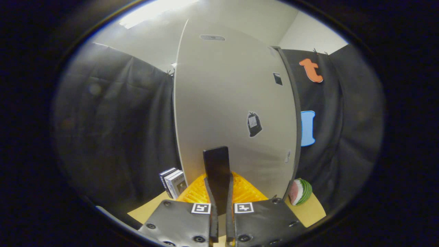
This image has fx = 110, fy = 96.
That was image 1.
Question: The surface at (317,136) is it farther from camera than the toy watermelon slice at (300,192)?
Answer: Yes

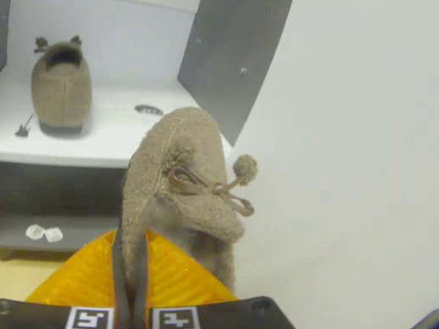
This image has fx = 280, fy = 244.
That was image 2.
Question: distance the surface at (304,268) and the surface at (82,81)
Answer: 315 millimeters

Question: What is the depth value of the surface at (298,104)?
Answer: 271 millimeters

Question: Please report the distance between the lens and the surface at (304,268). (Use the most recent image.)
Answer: 262 millimeters

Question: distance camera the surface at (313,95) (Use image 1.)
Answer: 606 millimeters

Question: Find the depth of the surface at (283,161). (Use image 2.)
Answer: 292 millimeters

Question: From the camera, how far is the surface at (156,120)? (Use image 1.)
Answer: 870 millimeters

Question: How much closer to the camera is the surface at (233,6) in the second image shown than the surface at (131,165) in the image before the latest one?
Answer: 222 millimeters

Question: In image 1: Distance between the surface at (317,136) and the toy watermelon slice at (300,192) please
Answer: 497 millimeters

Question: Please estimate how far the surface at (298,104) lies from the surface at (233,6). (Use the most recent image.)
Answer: 208 millimeters

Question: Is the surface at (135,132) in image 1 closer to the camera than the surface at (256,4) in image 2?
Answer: No

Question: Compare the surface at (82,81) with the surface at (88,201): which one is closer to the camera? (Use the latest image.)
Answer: The surface at (82,81)

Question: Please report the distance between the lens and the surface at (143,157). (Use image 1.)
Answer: 687 millimeters

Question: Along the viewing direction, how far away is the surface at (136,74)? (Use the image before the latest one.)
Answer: 593 millimeters

